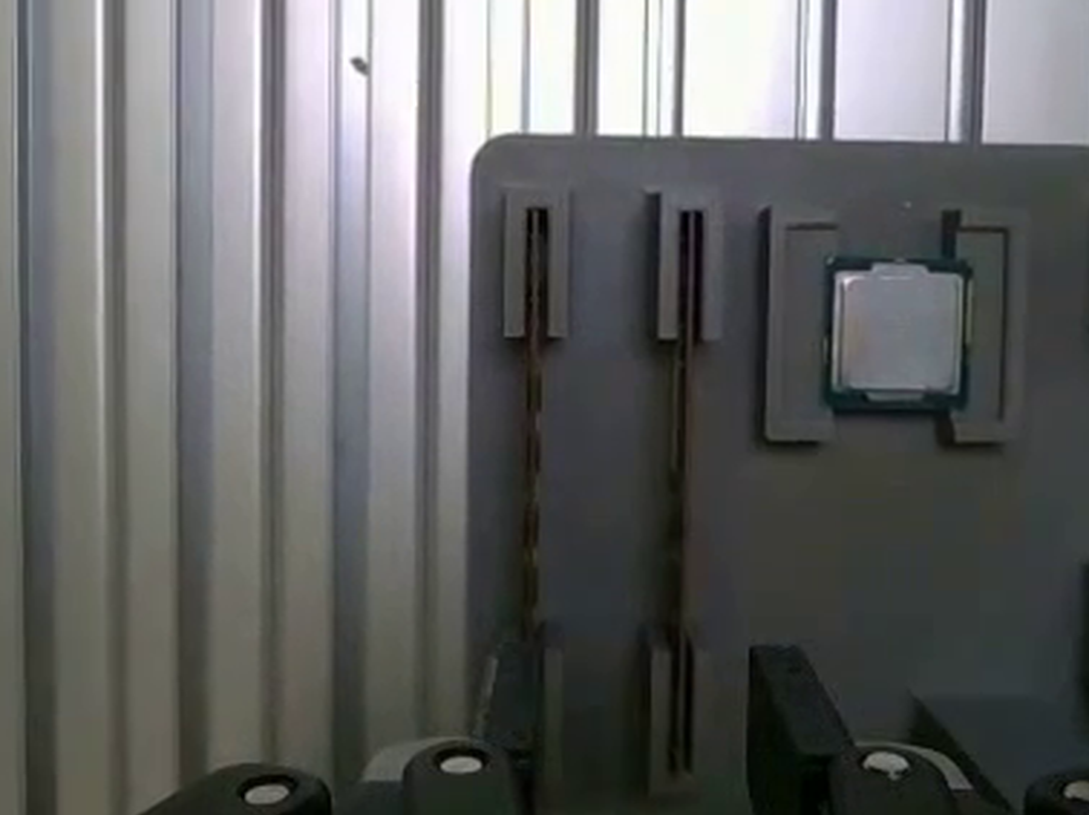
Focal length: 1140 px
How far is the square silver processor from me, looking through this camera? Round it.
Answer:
11 inches
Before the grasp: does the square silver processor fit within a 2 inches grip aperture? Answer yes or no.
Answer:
Yes
